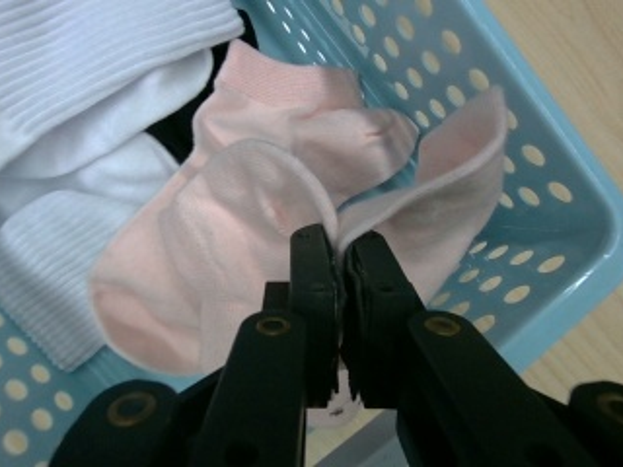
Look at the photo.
camera range to the pink sock at (x=217, y=253) - 15.0 cm
the spot at pixel (x=51, y=106) camera distance - 15.5 cm
range offset the spot at pixel (x=608, y=49) behind the spot at pixel (x=569, y=275) - 8.3 cm
measured depth of the light blue basket at (x=567, y=209) - 14.2 cm
distance camera to the spot at pixel (x=491, y=123) - 11.6 cm
dist the pink sock at (x=217, y=253) to the light blue basket at (x=567, y=209) - 11.9 cm
the spot at pixel (x=51, y=106) / the spot at pixel (x=174, y=90) distance - 4.6 cm
3D distance between the spot at pixel (x=485, y=80) and the spot at pixel (x=608, y=49) - 12.9 cm
